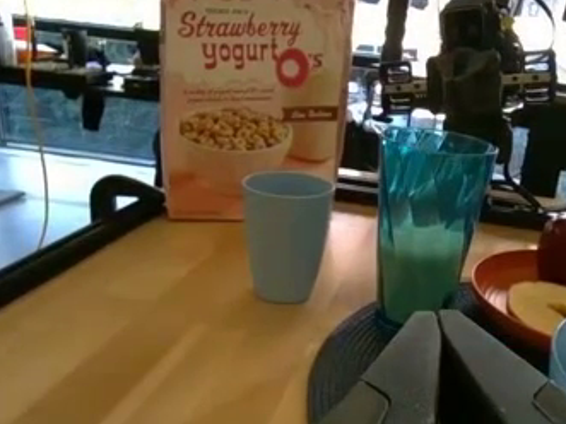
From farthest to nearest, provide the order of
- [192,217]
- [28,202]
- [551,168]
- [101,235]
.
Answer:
[28,202] > [551,168] > [192,217] > [101,235]

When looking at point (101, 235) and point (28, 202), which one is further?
point (28, 202)

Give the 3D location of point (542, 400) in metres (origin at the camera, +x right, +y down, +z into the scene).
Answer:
(0.032, 0.023, 0.063)

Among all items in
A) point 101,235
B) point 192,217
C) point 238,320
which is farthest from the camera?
point 192,217

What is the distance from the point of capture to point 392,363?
3.07 inches

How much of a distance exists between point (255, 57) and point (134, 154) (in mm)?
3202

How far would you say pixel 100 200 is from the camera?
2.259 ft

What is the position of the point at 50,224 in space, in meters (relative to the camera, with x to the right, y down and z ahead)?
(-1.095, 0.067, 2.884)

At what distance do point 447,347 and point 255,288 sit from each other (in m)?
0.43

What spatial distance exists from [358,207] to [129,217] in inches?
11.39

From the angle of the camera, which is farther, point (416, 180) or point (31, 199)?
point (31, 199)

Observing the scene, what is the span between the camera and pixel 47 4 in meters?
3.77

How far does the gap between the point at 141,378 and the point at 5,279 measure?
0.17 metres

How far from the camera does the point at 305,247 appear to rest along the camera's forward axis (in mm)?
480

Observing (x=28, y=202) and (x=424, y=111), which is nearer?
(x=424, y=111)

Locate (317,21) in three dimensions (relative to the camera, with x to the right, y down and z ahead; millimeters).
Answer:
(39, -209, 619)

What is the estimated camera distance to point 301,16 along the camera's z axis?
615mm

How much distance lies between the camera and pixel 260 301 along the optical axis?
19.39 inches

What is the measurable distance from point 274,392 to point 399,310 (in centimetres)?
12.7

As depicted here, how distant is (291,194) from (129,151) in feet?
10.95

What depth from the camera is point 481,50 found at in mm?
549

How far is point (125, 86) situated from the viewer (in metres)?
2.12

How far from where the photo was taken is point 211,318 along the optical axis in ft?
1.51
